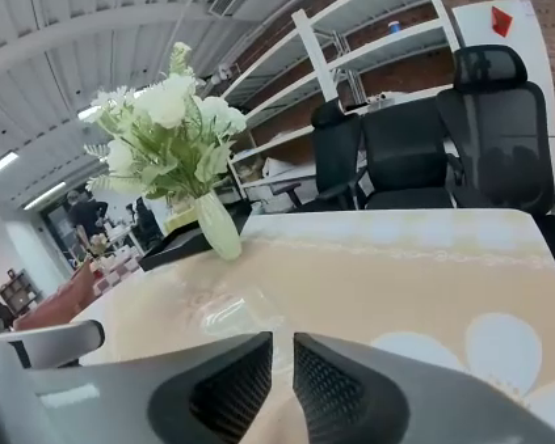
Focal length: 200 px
the spot at pixel (173, 318) camera range:
250 millimeters
depth diff the spot at pixel (158, 71) - the spot at pixel (310, 313):
2266 millimeters
distance from camera to the spot at pixel (432, 343):
105 millimeters
which farther the spot at pixel (295, 316) vs the spot at pixel (350, 134):
The spot at pixel (350, 134)
the spot at pixel (319, 190) depth (from camera):
1540 millimeters
spatial distance the spot at pixel (295, 316) to the spot at pixel (350, 134):
1272 millimeters
Euclidean the spot at pixel (432, 343)–the spot at pixel (158, 71):
3921 millimeters
the spot at pixel (319, 190) ↔ the spot at pixel (173, 318) distance:
1431 millimeters
